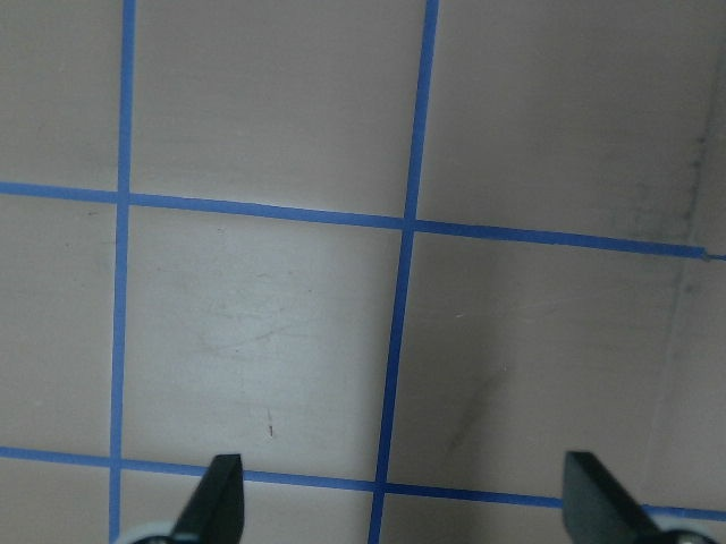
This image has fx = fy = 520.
1. Tell me the distance from the viewpoint to pixel [422, 477]. In cm, please. Number only.
47.9
2. Could you estimate how far pixel [288, 383] is from the camera in cm? Number only.
46.7
3. From this vantage point, how far off is pixel [567, 43] in cm? Number only.
42.1
4. Compute the depth of pixel [661, 86] in camera coordinates. In cm, please. Number only.
42.5
5. Please estimate how far pixel [567, 43] lies from pixel [288, 383]. In cm, please. Number only.
36.8
6. How far from the camera would you say pixel [470, 164] is in cm? Number only.
43.7
